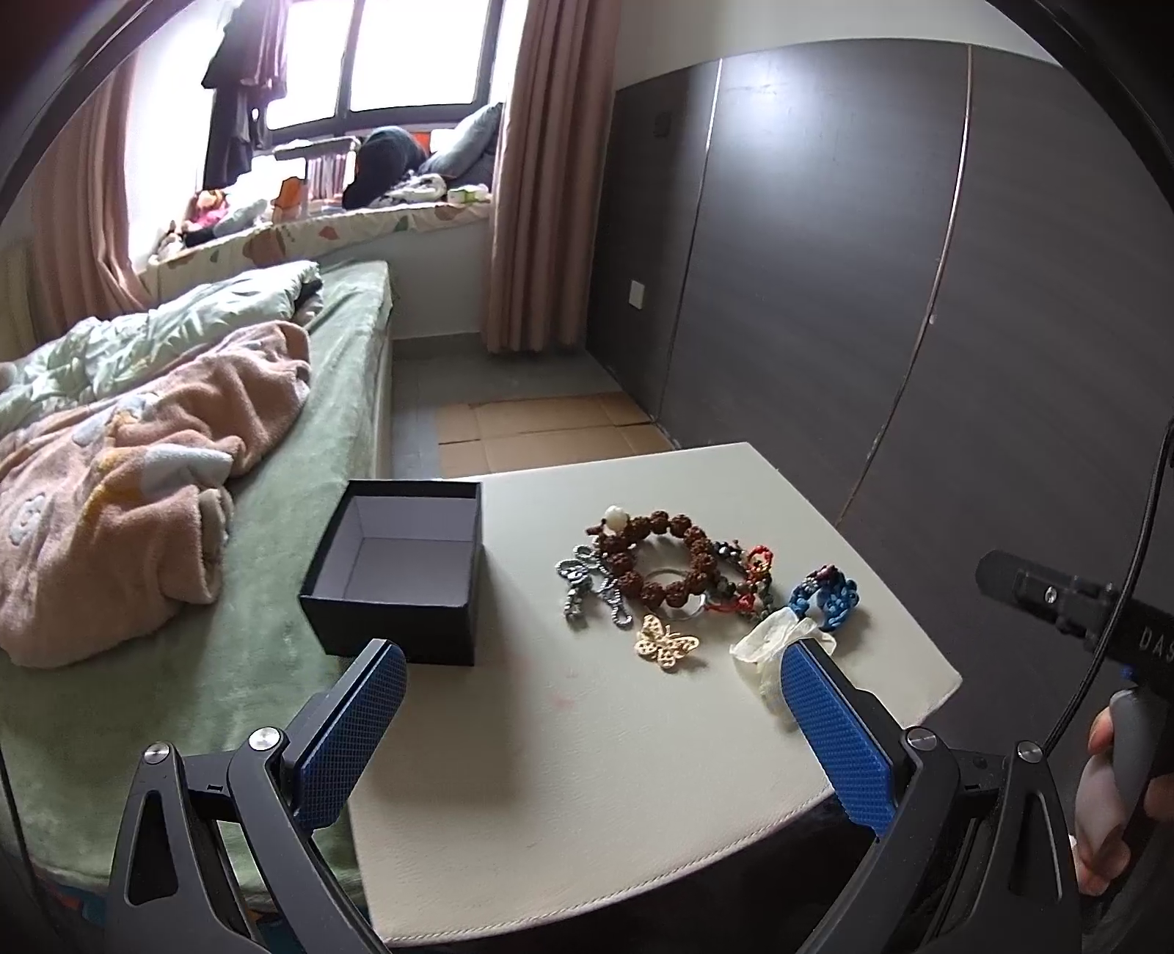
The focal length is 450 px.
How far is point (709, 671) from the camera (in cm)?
27.9
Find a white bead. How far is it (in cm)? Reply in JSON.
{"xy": [613, 518], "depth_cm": 33.8}
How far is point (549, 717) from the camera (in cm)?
24.4
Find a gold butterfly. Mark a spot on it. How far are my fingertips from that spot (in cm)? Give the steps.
Where the fingertips would meet: at (589, 627), depth ≈ 13.1 cm
Gold butterfly: at (658, 643), depth ≈ 29.0 cm
Forward = object depth - fingertip depth = 29.0 - 13.1 = 15.9 cm
Right of the fingertips ≈ 4.6 cm
Down from the fingertips ≈ 5.4 cm
Straight-line distance = sqrt(forward^2 + right^2 + down^2) = sqrt(15.9^2 + 4.6^2 + 5.4^2) = 17.4 cm
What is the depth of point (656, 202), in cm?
116.0
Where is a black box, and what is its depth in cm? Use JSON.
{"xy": [397, 558], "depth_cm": 32.1}
